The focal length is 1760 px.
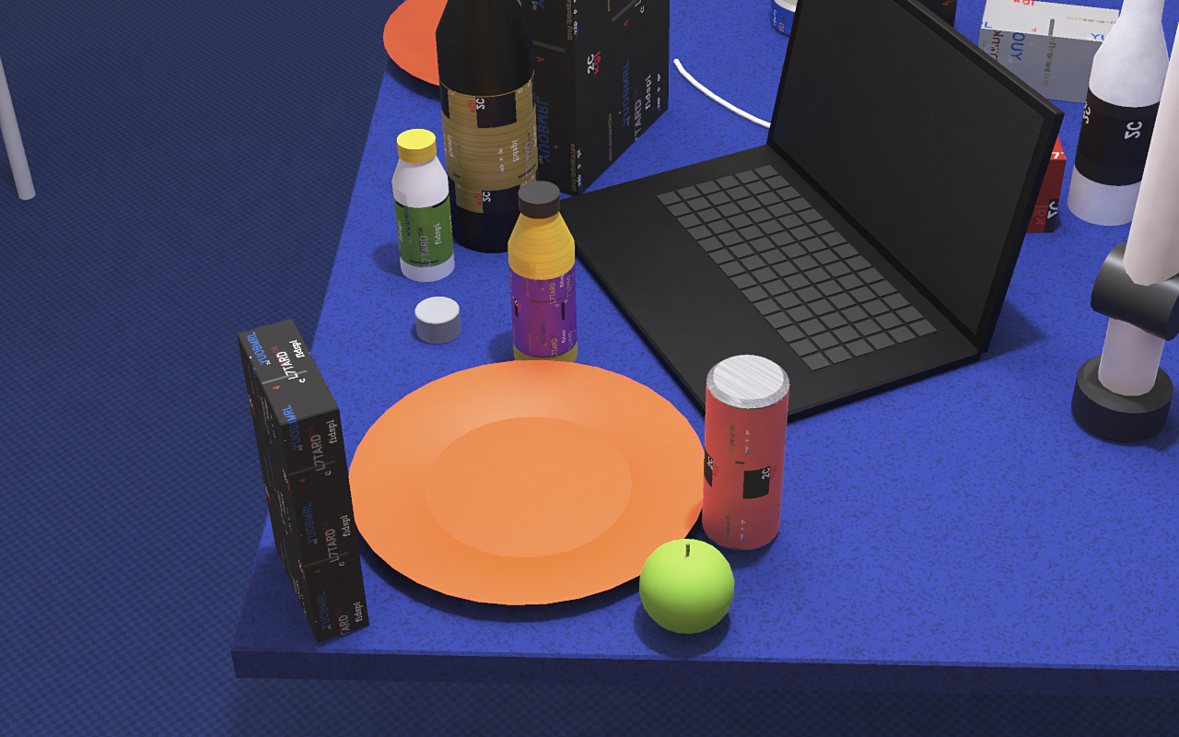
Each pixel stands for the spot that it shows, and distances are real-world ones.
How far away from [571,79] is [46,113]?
2053mm

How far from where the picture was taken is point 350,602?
1.124 meters

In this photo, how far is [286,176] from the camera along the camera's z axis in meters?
3.064

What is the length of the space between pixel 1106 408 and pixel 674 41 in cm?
66.6

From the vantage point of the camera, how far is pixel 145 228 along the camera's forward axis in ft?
9.671

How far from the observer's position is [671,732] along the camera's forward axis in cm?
210.1

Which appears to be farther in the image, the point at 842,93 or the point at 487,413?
the point at 842,93

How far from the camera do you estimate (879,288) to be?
1397 mm

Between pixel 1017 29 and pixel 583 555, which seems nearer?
pixel 583 555

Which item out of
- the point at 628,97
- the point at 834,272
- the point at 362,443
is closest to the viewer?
the point at 362,443

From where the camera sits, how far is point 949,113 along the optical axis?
4.355 ft

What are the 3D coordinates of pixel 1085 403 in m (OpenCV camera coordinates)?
(0.357, 0.025, 1.267)

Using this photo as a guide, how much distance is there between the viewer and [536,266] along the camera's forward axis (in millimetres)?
1279

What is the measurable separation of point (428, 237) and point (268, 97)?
1.965m

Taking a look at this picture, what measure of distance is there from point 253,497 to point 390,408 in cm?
119.4

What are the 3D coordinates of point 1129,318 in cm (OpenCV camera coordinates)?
(37.3, -3.5, 121.2)

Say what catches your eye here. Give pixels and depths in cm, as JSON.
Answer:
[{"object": "bottle", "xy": [542, 278], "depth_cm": 128.6}]

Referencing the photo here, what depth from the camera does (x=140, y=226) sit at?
9.686 feet
